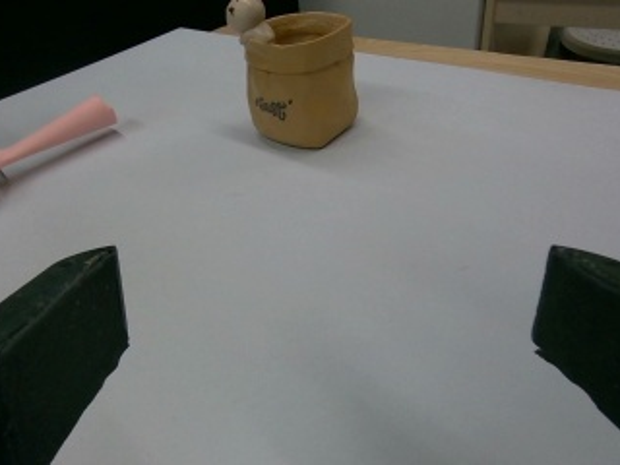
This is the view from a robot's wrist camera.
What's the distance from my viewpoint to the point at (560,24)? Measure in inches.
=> 48.9 inches
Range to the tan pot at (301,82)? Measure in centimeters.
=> 27.9 centimeters
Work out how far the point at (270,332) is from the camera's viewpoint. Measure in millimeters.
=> 194 millimeters
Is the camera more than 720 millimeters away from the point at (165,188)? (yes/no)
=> No
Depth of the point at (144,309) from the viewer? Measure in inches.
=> 8.5 inches
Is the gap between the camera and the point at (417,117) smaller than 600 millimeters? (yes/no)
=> Yes
